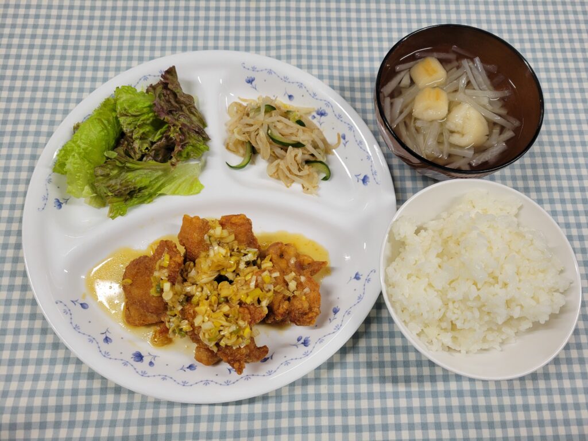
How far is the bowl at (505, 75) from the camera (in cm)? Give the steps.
Edge pixels: (373, 101), (543, 101)
Physical size ≈ 12.4 cm
Size in the image = 543 − 373 = 170 px
Focal length ≈ 440 px
Depth = focal length × physical size ÷ size in the image = 440 × 12.4 ÷ 170 = 32.1 cm
